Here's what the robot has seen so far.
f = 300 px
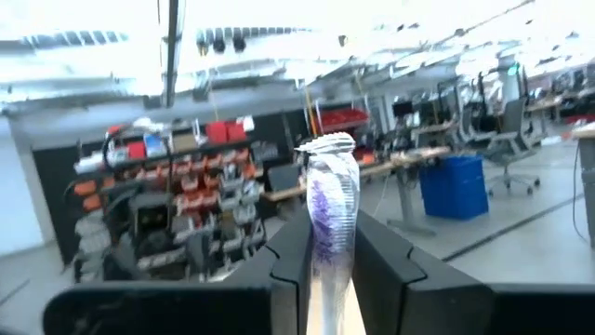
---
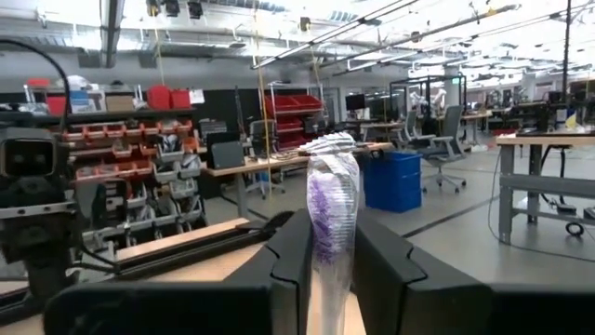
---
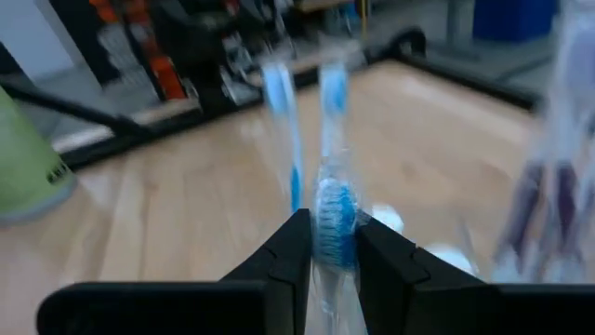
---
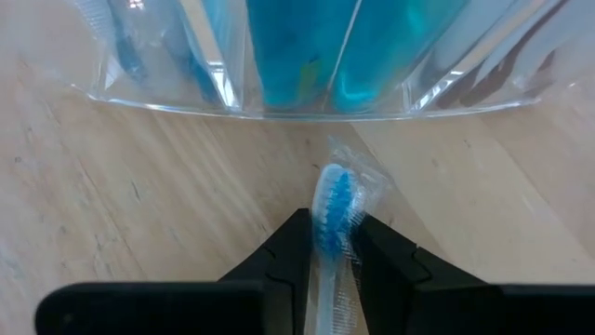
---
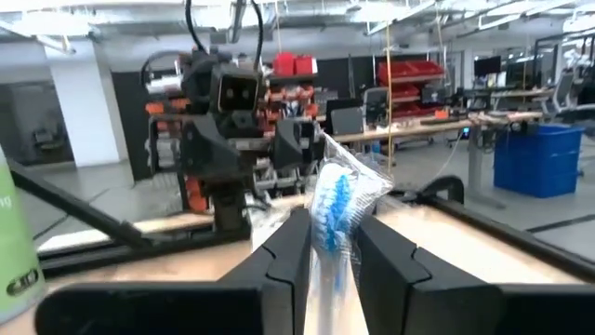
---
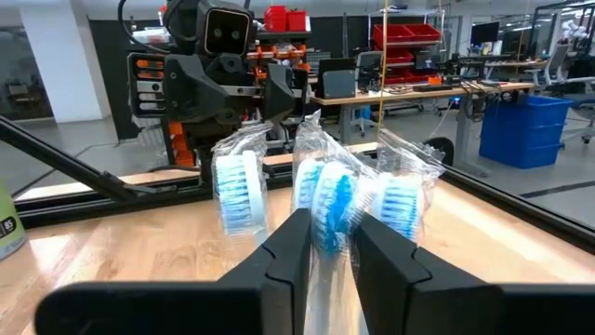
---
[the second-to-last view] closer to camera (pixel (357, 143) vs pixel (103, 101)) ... pixel (357, 143)
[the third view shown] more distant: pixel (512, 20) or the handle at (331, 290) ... pixel (512, 20)
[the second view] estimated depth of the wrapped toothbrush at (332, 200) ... 9 cm
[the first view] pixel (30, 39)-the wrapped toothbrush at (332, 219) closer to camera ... the wrapped toothbrush at (332, 219)
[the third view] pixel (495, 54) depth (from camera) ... 249 cm
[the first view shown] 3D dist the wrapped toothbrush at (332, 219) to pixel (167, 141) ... 216 cm
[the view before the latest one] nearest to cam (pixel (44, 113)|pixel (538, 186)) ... pixel (538, 186)
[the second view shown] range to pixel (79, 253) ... 49 cm
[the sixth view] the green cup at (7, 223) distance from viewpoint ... 36 cm
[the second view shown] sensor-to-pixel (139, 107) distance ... 190 cm
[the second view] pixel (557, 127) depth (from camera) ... 217 cm
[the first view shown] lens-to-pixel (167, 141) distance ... 204 cm
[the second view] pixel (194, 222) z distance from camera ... 212 cm
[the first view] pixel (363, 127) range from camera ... 501 cm
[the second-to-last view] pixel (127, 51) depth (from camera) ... 462 cm
